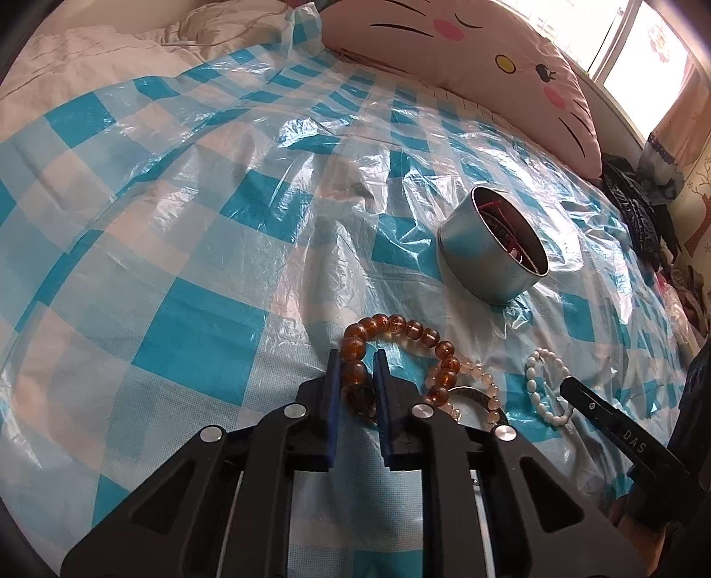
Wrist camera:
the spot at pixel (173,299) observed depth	12.2 cm
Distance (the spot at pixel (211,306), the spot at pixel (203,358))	3.0 cm
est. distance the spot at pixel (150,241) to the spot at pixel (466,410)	20.8 cm
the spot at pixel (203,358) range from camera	11.2 cm
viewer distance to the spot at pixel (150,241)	12.5 cm
